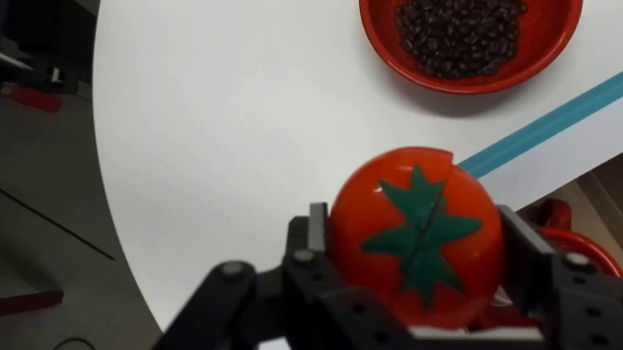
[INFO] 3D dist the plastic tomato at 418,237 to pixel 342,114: 26.8 cm.
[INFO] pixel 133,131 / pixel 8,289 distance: 107.5 cm.
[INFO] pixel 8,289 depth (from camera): 122.2 cm.
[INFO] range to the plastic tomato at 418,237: 14.1 cm.
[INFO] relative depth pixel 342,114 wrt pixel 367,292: 29.7 cm.
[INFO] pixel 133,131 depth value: 43.3 cm.
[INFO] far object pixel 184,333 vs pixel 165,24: Pixel 165,24.
